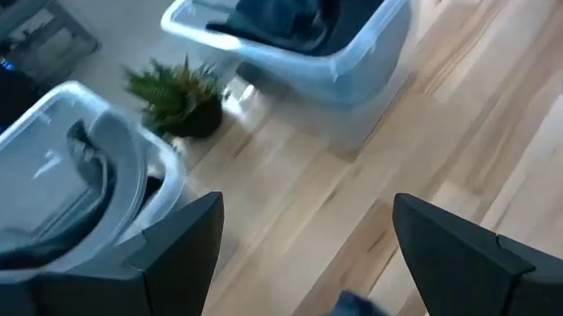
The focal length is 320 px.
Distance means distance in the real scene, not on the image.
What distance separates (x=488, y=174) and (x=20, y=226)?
50.3 cm

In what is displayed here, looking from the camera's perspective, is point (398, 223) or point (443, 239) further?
point (398, 223)

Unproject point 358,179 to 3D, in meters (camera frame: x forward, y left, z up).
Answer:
(0.342, -0.082, -0.023)

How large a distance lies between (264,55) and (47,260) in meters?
0.245

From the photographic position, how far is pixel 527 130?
308mm

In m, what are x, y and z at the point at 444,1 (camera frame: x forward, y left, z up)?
(0.441, -0.229, 0.221)

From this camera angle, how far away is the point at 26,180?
1.189 ft

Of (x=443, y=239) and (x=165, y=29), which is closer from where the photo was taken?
(x=443, y=239)

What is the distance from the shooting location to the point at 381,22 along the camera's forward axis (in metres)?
0.247

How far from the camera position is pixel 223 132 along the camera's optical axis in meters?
0.451

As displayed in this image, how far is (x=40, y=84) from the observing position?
8.567ft

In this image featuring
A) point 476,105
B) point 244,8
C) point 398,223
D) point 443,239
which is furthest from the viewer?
point 244,8

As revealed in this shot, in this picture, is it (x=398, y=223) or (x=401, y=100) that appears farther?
(x=401, y=100)

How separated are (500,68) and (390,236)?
23.5 centimetres

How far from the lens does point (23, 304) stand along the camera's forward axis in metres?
0.035

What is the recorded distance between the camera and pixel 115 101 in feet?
7.338

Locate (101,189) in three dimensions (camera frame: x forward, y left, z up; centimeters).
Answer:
(28.6, 16.1, -2.8)

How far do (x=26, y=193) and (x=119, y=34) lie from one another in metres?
2.861

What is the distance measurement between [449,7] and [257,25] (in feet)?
0.886

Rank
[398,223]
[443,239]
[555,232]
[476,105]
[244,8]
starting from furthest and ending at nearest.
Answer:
[244,8]
[476,105]
[555,232]
[398,223]
[443,239]

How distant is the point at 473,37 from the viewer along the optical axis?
0.390 m

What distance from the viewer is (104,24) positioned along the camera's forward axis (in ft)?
9.716

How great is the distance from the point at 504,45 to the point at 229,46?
323mm
